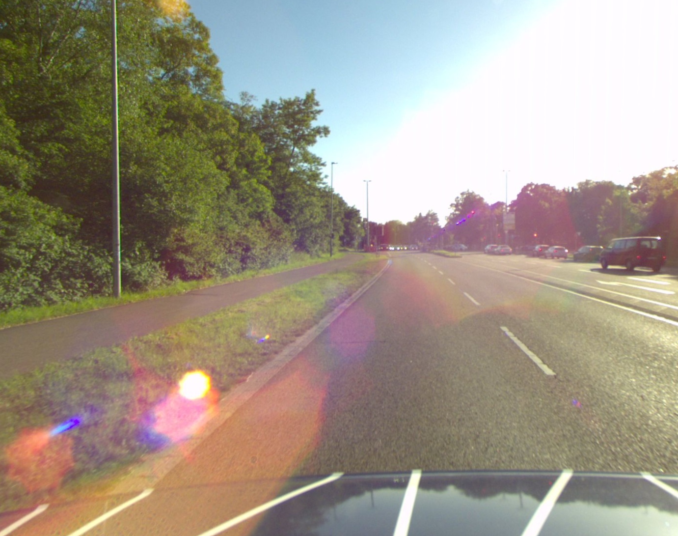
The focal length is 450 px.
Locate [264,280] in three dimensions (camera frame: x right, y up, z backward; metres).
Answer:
(-3.20, -0.54, -21.88)

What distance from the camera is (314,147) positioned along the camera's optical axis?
4228 cm

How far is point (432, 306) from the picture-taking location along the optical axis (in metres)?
11.6

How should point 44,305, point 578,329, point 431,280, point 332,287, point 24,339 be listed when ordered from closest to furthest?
point 578,329 → point 24,339 → point 44,305 → point 332,287 → point 431,280

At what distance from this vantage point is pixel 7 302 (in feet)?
35.2

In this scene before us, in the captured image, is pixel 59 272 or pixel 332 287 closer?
pixel 59 272

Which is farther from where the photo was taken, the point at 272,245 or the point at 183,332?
the point at 272,245

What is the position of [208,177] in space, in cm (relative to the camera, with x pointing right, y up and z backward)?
(-470, 345, -1796)

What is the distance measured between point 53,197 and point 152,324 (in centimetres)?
609

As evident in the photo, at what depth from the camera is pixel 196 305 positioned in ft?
44.7

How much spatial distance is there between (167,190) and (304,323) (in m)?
7.62

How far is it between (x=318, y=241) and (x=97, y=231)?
2907 cm

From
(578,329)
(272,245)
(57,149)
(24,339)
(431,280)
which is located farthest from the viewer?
(272,245)

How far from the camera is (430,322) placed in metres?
9.38

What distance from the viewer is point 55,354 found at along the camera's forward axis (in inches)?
324

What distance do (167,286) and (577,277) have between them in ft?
54.1

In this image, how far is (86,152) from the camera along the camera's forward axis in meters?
15.9

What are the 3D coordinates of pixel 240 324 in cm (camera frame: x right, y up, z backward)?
(-204, -124, -1051)

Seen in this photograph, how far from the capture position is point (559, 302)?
11.4 meters

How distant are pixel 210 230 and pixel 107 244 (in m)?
3.58

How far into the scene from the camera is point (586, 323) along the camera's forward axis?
8331 millimetres

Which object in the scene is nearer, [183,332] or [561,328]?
[561,328]

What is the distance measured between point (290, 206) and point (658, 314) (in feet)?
127
